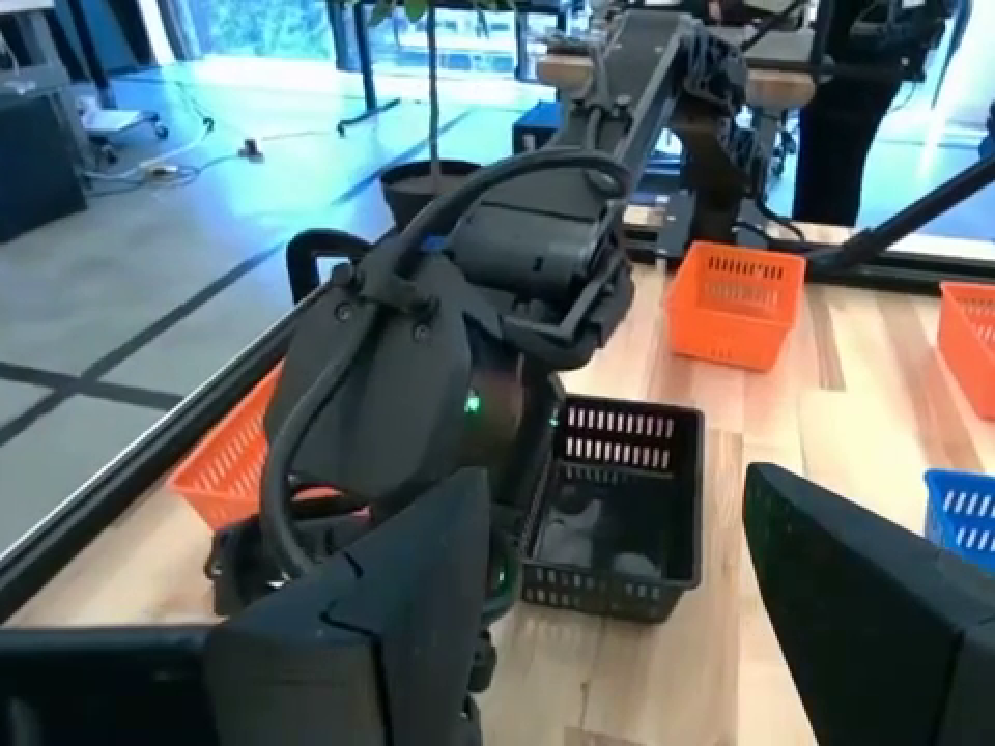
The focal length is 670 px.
Question: Is the red-orange basket at (x=218, y=475) left or right of the gripper, and by how much? Reply in plain English.
Answer: 8.8 in left to line up with the red-orange basket at (x=218, y=475).

Question: how far till the fingertips are even with the red-orange basket at (x=218, y=475)
Tell me briefly.
Answer: 11.1 in more.

